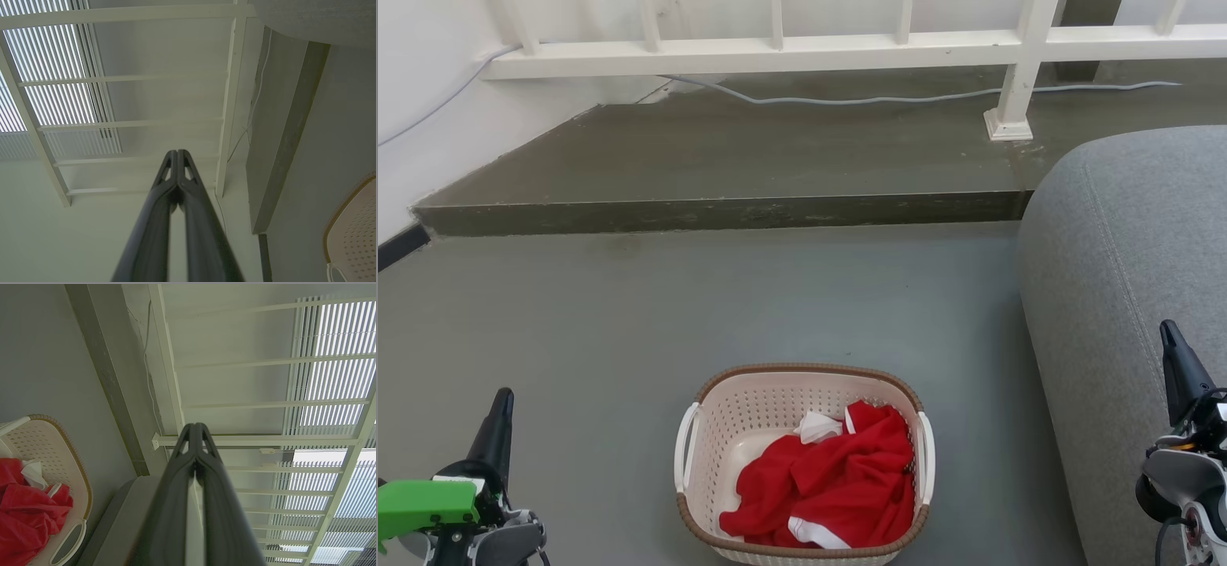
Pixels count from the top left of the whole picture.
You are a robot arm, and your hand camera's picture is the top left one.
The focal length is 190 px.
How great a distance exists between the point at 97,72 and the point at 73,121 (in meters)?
0.256

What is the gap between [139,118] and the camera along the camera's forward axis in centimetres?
103.6

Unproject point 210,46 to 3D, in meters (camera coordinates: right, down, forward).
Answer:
(0.103, -0.435, 0.883)

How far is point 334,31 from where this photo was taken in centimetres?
21.0

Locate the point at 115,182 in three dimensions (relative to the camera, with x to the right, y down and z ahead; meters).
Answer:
(-0.391, 0.224, 1.004)

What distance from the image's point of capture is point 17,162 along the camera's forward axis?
0.996m

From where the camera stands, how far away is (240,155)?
1.108 m

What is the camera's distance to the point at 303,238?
74.1cm

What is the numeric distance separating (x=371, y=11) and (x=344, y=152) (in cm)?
50.1

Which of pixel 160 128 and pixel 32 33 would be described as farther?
pixel 160 128

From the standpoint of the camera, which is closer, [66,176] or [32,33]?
[32,33]

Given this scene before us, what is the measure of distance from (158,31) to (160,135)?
51.1 cm

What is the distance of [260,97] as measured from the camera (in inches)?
34.67

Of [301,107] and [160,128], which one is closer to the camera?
[301,107]

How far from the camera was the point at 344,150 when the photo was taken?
54.8 cm

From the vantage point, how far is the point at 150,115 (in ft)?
3.383

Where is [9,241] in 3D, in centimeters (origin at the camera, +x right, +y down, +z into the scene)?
(-92.4, 52.8, 89.2)

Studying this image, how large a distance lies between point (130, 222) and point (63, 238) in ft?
1.155

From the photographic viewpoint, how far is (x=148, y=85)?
3.105 feet

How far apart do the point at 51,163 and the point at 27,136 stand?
337mm

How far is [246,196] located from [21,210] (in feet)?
4.007
